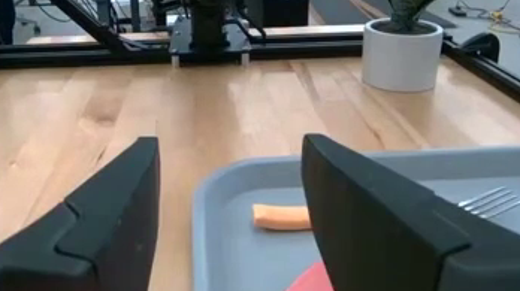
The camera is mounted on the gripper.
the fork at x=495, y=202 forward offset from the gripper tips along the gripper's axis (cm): 25.5
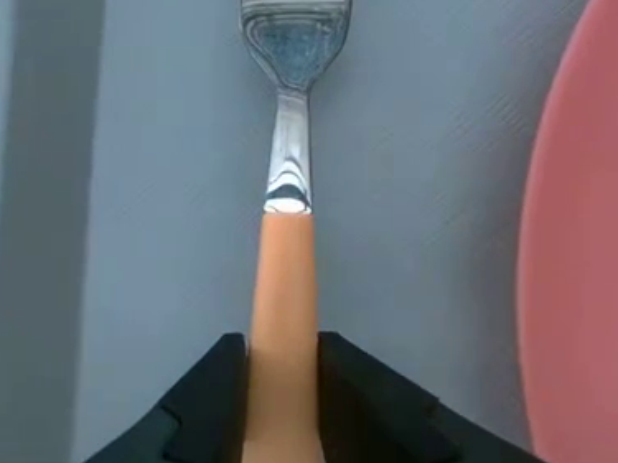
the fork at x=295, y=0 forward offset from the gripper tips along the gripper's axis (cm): 2.6
